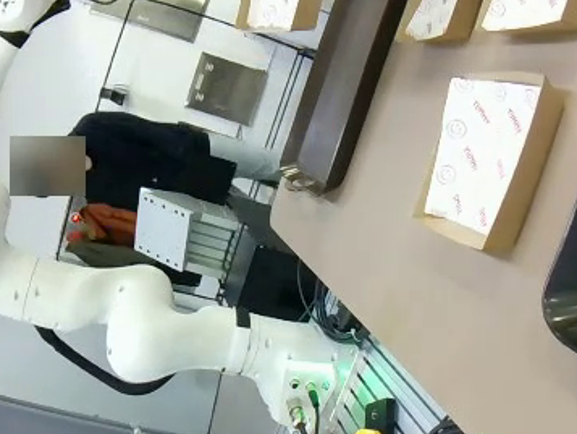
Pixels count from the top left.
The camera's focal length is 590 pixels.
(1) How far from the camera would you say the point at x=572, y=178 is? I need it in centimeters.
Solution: Somewhere near 39.4 centimeters.
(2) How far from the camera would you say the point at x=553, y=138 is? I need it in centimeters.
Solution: Somewhere near 42.8 centimeters.
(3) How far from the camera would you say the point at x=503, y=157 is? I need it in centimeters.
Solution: Somewhere near 45.9 centimeters.
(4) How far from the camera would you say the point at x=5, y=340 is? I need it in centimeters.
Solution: Somewhere near 416.2 centimeters.
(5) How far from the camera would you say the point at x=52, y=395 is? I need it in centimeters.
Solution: Somewhere near 432.5 centimeters.
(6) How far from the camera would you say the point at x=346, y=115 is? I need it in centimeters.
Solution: Somewhere near 88.1 centimeters.
